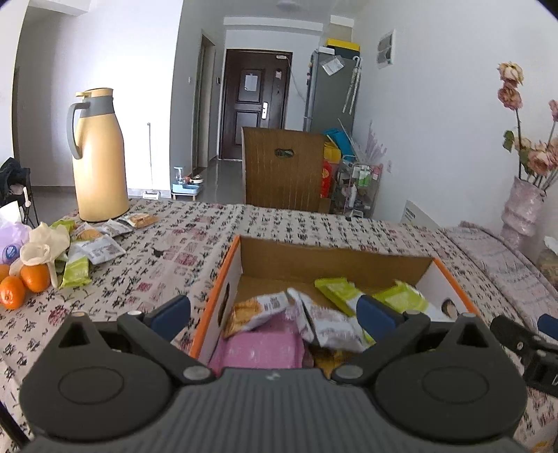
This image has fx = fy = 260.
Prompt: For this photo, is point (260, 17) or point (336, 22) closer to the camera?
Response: Point (336, 22).

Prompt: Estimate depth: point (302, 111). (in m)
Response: 4.24 m.

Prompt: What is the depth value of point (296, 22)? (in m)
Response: 3.25 m.

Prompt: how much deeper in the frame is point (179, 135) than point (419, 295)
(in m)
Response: 2.43 m.

